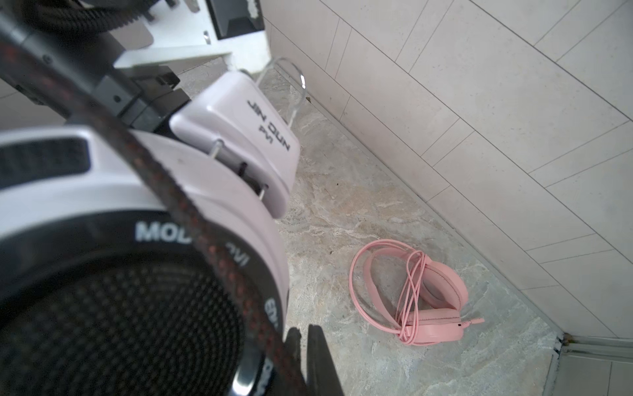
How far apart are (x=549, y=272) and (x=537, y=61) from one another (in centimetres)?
42.8

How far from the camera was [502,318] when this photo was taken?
52.0 cm

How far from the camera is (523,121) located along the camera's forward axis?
387 mm

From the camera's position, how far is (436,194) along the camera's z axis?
0.590 meters

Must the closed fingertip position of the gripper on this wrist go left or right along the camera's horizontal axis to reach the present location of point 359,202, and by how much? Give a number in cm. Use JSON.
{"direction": "right", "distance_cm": 13.8}

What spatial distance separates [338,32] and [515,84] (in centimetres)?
36.7

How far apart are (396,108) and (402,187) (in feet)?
0.627

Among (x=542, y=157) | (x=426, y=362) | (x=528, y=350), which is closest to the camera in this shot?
(x=542, y=157)

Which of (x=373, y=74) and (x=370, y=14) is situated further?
(x=373, y=74)

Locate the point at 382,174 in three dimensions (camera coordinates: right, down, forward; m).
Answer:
(0.211, -0.097, 0.605)

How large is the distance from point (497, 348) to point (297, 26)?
34.24 inches

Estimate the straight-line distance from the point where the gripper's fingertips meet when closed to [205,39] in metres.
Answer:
0.171

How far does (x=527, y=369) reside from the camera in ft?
1.602

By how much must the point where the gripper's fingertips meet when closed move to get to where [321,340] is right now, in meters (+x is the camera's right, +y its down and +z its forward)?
(0.007, -0.006, -0.011)

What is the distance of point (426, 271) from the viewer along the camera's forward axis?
0.445 meters

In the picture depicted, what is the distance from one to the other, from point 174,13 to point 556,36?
0.479 meters

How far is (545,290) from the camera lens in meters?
0.530

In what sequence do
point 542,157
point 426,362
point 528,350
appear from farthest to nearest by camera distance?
point 528,350
point 426,362
point 542,157

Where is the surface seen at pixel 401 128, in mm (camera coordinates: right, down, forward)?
(239, -195, 550)

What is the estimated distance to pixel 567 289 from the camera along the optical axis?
0.494 metres

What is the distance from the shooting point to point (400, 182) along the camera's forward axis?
2.012 feet

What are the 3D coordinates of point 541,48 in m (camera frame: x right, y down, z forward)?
(0.346, -0.226, 0.327)

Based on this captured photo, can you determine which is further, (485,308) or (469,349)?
(485,308)

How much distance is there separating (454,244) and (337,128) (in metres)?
0.424

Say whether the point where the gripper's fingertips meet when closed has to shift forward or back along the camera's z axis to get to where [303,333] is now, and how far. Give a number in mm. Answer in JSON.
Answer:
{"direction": "forward", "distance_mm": 332}

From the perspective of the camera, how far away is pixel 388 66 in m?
0.487

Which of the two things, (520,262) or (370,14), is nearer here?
(370,14)
